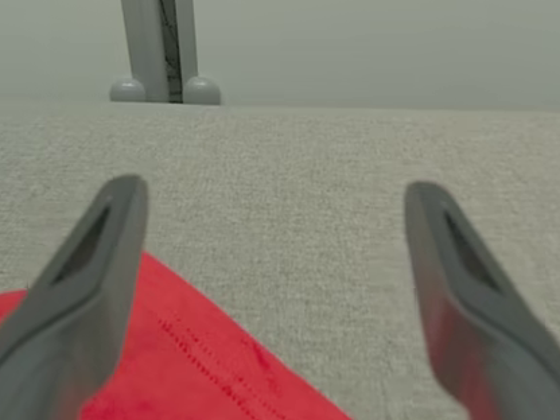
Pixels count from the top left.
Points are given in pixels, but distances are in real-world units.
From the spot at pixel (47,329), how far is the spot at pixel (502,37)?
Looks like 0.638 metres.
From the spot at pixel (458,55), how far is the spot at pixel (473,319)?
Looks like 0.615 metres.
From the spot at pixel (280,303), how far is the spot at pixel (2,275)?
Looks like 0.107 metres.
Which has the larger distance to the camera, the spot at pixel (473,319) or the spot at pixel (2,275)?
It would be the spot at pixel (2,275).
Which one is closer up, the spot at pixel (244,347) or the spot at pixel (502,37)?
The nearer one is the spot at pixel (244,347).
